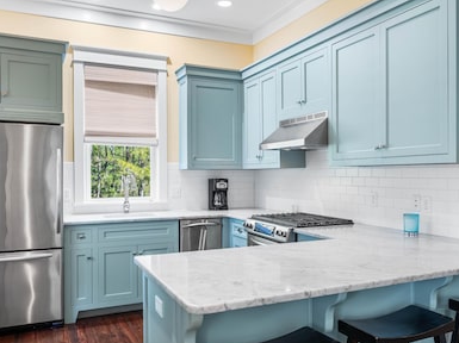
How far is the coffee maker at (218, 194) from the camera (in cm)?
493.4
